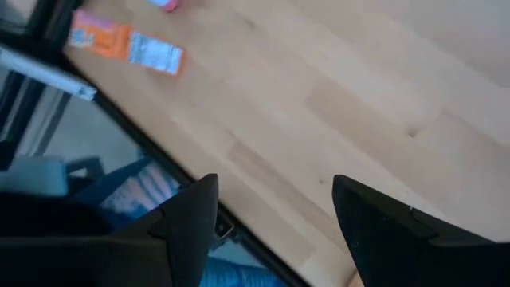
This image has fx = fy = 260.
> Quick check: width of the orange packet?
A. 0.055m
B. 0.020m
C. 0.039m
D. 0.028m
C
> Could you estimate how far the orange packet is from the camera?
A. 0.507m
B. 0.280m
B
